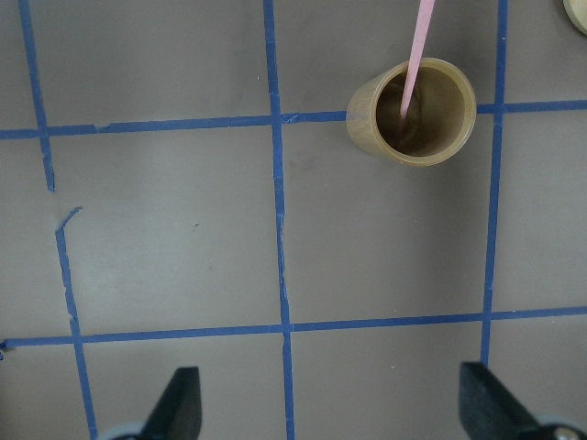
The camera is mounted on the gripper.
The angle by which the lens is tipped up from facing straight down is 13°.
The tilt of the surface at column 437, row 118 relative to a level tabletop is 90°.
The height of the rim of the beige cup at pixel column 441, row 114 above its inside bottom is 11.8 cm.
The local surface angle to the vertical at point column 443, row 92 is 2°.
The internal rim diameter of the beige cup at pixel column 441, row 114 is 7.4 cm.
